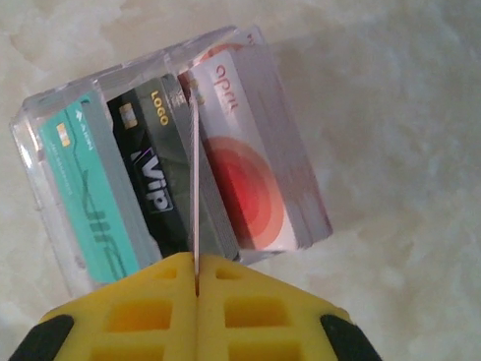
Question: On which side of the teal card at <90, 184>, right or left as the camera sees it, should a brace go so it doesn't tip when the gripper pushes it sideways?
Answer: left

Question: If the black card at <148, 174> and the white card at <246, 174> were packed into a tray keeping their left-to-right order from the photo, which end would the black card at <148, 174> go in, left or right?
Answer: left

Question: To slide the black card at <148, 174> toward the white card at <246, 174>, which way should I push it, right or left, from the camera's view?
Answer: right

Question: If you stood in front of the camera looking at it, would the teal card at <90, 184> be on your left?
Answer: no

